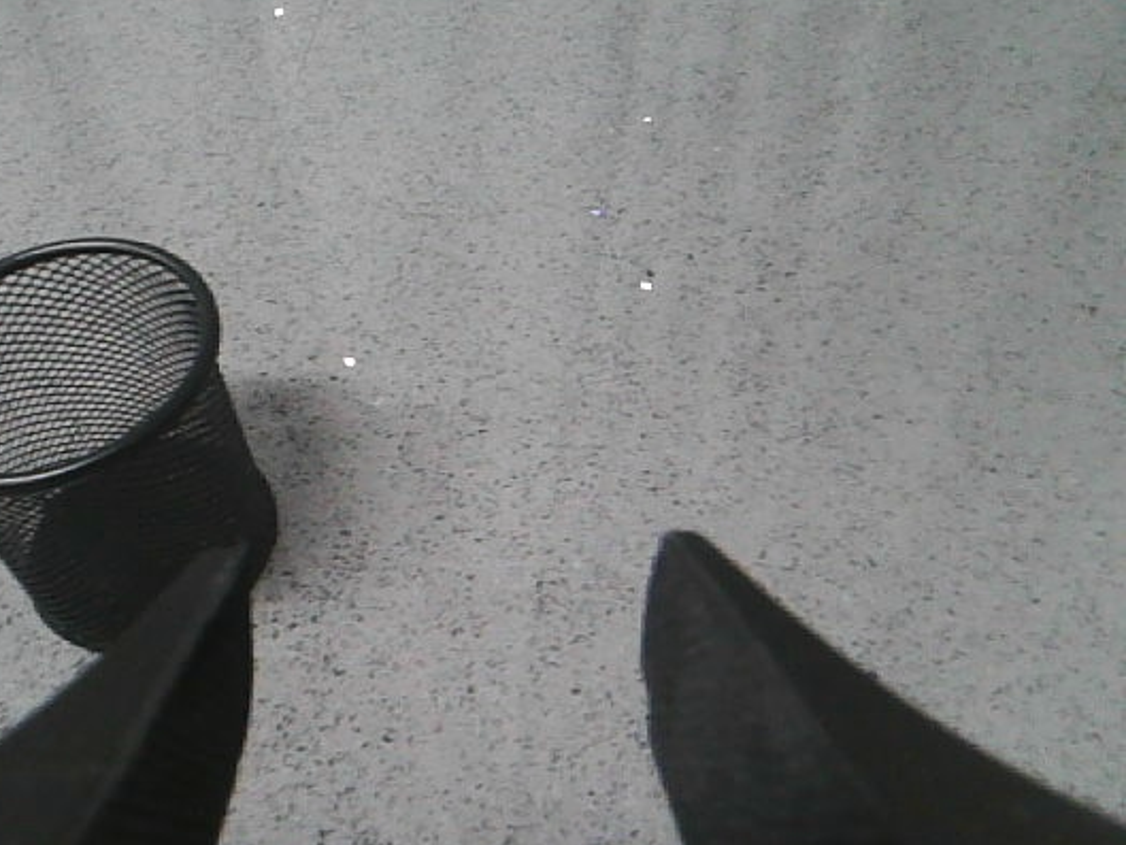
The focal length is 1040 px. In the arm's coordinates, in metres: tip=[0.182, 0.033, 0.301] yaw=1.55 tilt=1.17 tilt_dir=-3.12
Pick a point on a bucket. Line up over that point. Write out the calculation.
Bucket: pixel (73, 422)
Spot straight below the gripper: below the picture
Offset right in the picture ≈ -0.143 m
Offset up in the picture ≈ 0.172 m
Picture right, in the arm's axes = (cos(yaw), sin(yaw)) = (cos(1.55), sin(1.55)) = (0.021, 1.000)
Picture up, in the arm's axes = (-sin(yaw), cos(yaw)) = (-1.000, 0.021)
Move = offset right × picture right + offset up × picture up = -0.143 × (0.021, 1.000) + 0.172 × (-1.000, 0.021) = (-0.175, -0.139) m
New position = tip + move = (0.182, 0.033) + (-0.175, -0.139) = (0.007, -0.106) m
Length of the move = √((-0.175)² + (-0.139)²) = 0.223 m
Lined up before moving (within 0.02 m)? 0.223 ≥ 0.02, so no
